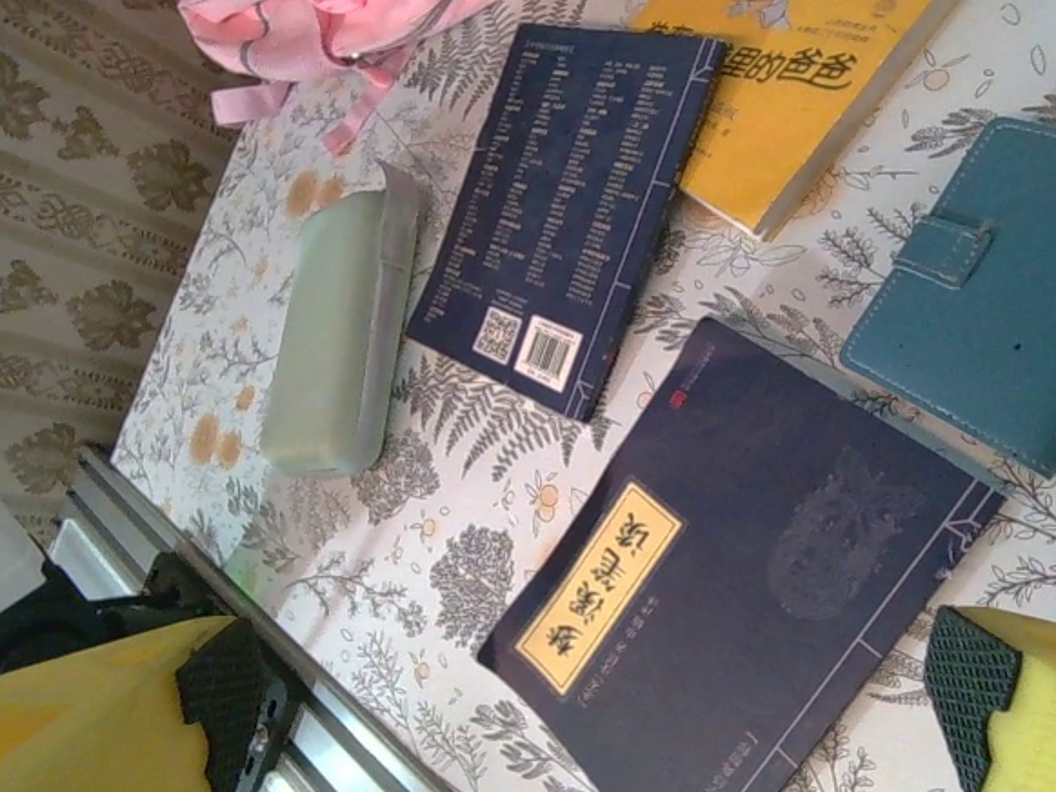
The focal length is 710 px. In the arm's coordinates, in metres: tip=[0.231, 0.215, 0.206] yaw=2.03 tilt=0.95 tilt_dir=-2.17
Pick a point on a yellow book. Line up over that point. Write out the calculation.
Yellow book: at (816, 49)
Spot straight below the gripper: (902, 634)
Error right in the picture ≈ 0.007 m (measured in the arm's xy plane; from this camera angle, the point appears left of the landing spot)
Error up in the picture ≈ 0.234 m
Picture right, in the arm's axes = (cos(yaw), sin(yaw)) = (cos(2.03), sin(2.03)) = (-0.443, 0.896)
Picture up, in the arm's axes = (-sin(yaw), cos(yaw)) = (-0.896, -0.443)
Move = error right · picture right + error up · picture up = 0.007 · (-0.443, 0.896) + 0.234 · (-0.896, -0.443) = (-0.213, -0.097) m
Target = tip + move = (0.231, 0.215) + (-0.213, -0.097) = (0.018, 0.118) m
Distance to move = √((-0.213)² + (-0.097)²) = 0.234 m
Lined up before the move (within 0.02 m)? 0.234 ≥ 0.02, so no
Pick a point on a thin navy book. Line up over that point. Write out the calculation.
Thin navy book: at (744, 576)
Spot straight below the gripper: (902, 634)
Error right in the picture ≈ -0.054 m
Error up in the picture ≈ 0.022 m
Picture right, in the arm's axes = (cos(yaw), sin(yaw)) = (cos(2.03), sin(2.03)) = (-0.443, 0.896)
Picture up, in the arm's axes = (-sin(yaw), cos(yaw)) = (-0.896, -0.443)
Move = error right · picture right + error up · picture up = -0.054 · (-0.443, 0.896) + 0.022 · (-0.896, -0.443) = (0.004, -0.058) m
Target = tip + move = (0.231, 0.215) + (0.004, -0.058) = (0.235, 0.157) m
Distance to move = √(0.004² + (-0.058)²) = 0.058 m
Lined up before the move (within 0.02 m)? 0.058 ≥ 0.02, so no
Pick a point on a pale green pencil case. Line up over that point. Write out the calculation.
Pale green pencil case: at (335, 331)
Spot straight below the gripper: (902, 634)
Error right in the picture ≈ -0.265 m
Error up in the picture ≈ 0.164 m
Picture right, in the arm's axes = (cos(yaw), sin(yaw)) = (cos(2.03), sin(2.03)) = (-0.443, 0.896)
Picture up, in the arm's axes = (-sin(yaw), cos(yaw)) = (-0.896, -0.443)
Move = error right · picture right + error up · picture up = -0.265 · (-0.443, 0.896) + 0.164 · (-0.896, -0.443) = (-0.030, -0.310) m
Target = tip + move = (0.231, 0.215) + (-0.030, -0.310) = (0.201, -0.095) m
Distance to move = √((-0.030)² + (-0.310)²) = 0.311 m
Lined up before the move (within 0.02 m)? 0.311 ≥ 0.02, so no
